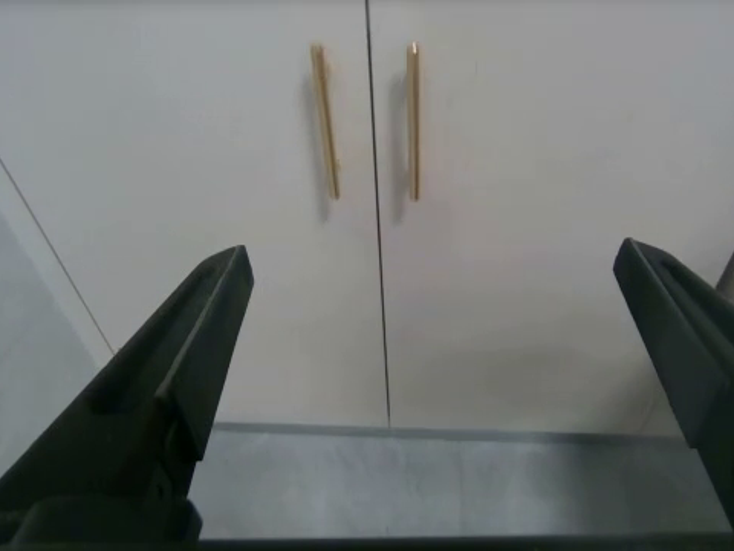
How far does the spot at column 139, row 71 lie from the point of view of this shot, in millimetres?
Approximately 457 millimeters.

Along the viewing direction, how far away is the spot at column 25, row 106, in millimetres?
Approximately 491 millimeters.

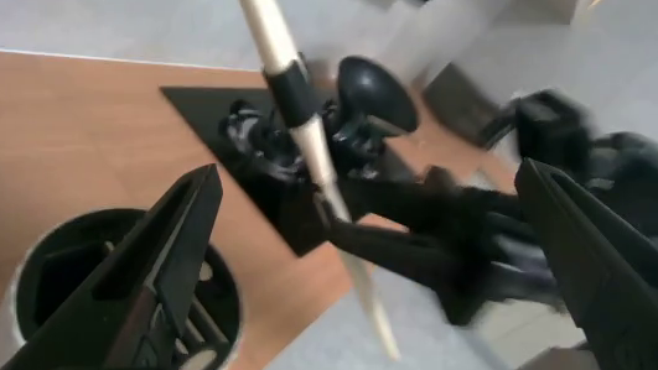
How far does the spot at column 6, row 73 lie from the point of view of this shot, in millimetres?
Approximately 542 millimeters.

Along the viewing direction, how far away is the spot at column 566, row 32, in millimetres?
Approximately 1600 millimeters.

